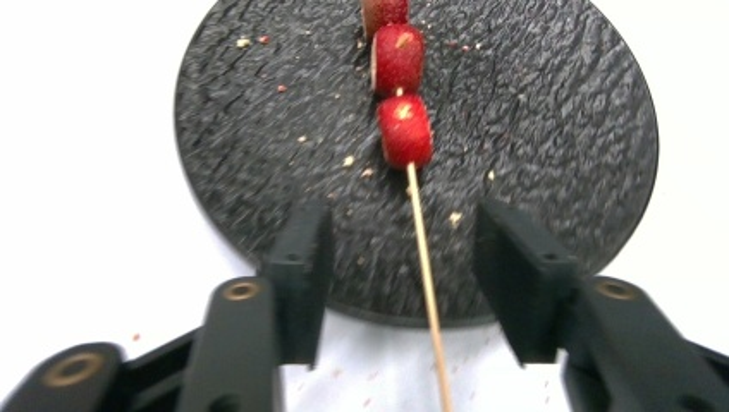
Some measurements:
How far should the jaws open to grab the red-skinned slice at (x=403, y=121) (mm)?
18mm, roughly.
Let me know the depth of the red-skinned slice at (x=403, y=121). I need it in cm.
Approximately 14.1cm.
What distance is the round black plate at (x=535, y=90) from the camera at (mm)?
Somewhere near 178mm.
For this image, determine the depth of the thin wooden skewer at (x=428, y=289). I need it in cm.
The thin wooden skewer at (x=428, y=289) sits about 12.6cm away.
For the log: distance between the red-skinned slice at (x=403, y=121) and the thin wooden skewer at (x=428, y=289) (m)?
0.062m or so.
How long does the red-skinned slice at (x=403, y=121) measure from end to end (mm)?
25mm, roughly.
